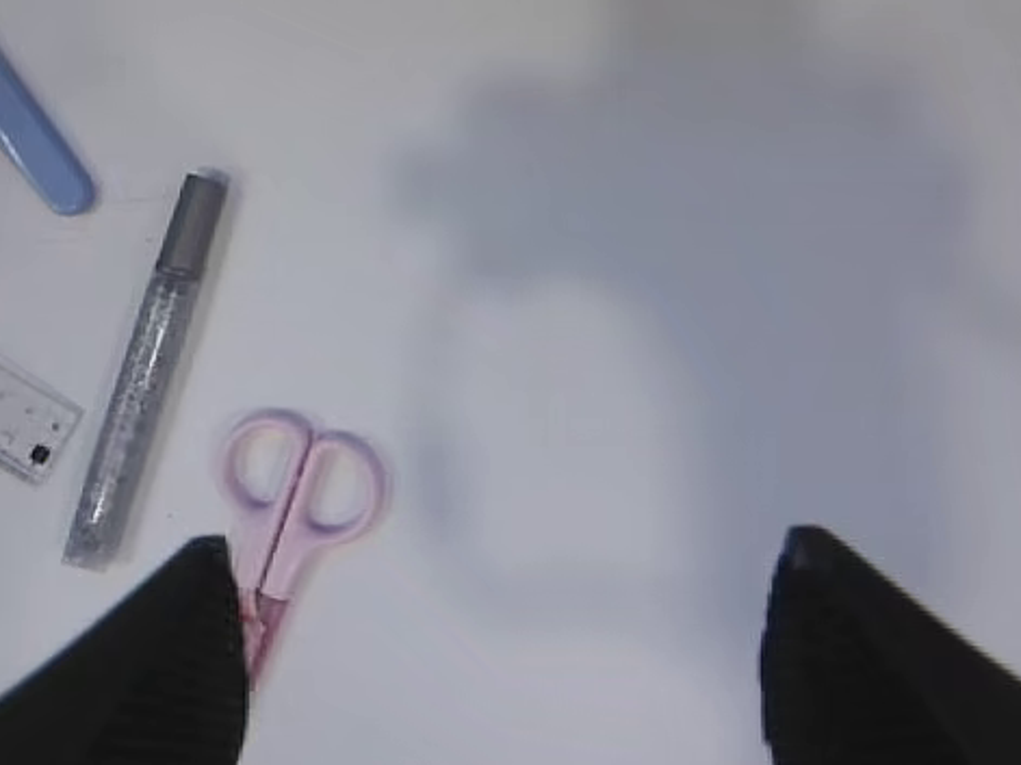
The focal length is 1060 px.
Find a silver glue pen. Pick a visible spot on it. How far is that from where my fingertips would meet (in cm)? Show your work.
Where the fingertips would meet: pixel (497, 561), depth ≈ 12.1 cm
Silver glue pen: pixel (167, 304), depth ≈ 33.5 cm
Ahead = object depth − fingertip depth = 33.5 − 12.1 = 21.4 cm
Right of the fingertips ≈ -10.5 cm
Down from the fingertips ≈ -3.6 cm
Total distance = √(ahead² + right² + down²) = √(21.4² + (-10.5)² + (-3.6)²) = 24.1 cm
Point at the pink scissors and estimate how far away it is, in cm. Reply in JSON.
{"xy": [278, 532], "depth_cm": 33.5}
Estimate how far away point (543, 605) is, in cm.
32.8
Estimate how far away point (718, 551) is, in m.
0.322
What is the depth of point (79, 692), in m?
0.085
